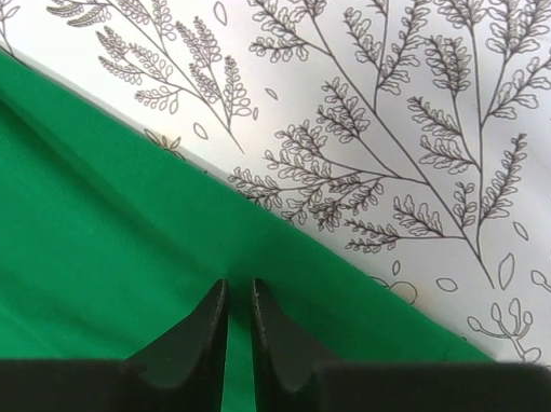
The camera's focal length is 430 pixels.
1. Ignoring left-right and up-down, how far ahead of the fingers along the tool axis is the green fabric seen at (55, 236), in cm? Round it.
about 3 cm
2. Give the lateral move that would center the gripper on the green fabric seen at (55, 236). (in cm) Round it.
left 7 cm
